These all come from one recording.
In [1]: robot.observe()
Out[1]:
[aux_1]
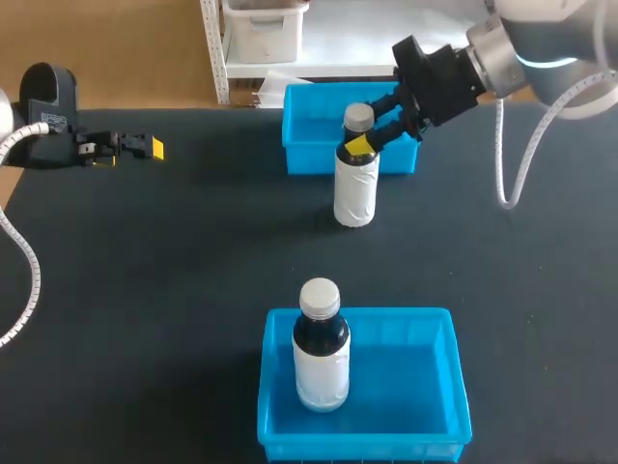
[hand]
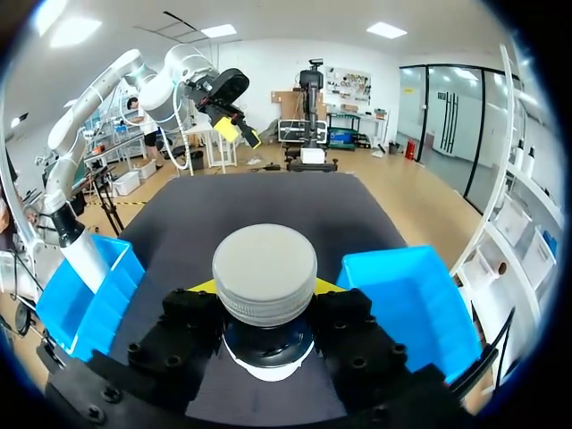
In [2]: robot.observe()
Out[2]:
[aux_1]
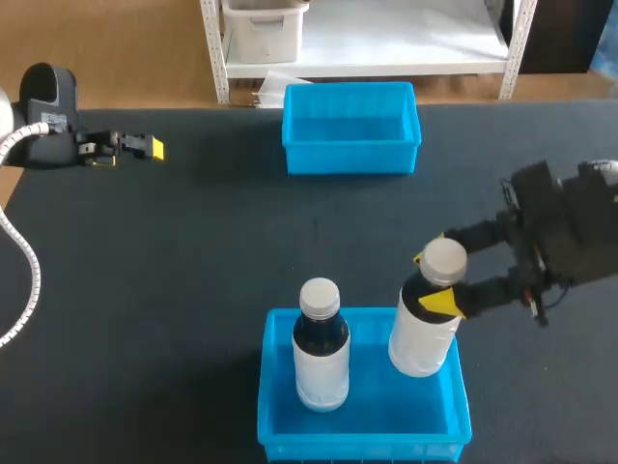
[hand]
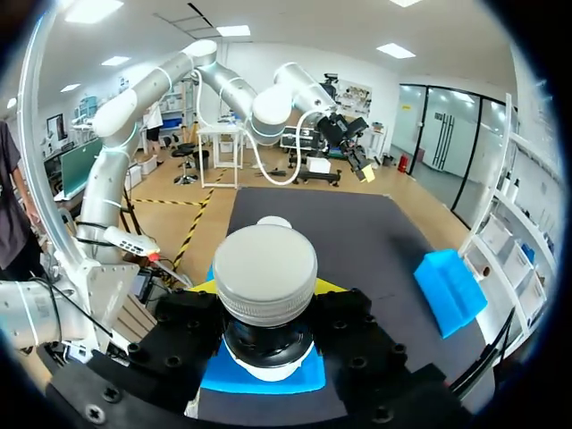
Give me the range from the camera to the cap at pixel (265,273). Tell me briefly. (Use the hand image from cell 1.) Approximately 2.7 inches.
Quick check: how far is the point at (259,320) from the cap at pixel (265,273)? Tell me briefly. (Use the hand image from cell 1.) 0.9 inches or so.
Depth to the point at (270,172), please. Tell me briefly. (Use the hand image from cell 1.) It's 25.0 inches away.
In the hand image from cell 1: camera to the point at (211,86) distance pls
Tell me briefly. Maybe 12.0 inches.
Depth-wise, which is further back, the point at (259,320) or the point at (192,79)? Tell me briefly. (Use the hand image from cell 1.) The point at (192,79) sits farther back.
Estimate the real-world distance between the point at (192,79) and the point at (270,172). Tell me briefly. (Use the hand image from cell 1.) approx 15.7 inches
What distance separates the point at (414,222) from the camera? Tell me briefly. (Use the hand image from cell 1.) Its depth is about 61.8 inches.
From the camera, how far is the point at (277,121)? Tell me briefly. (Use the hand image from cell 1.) Roughly 150.0 inches from the viewpoint.
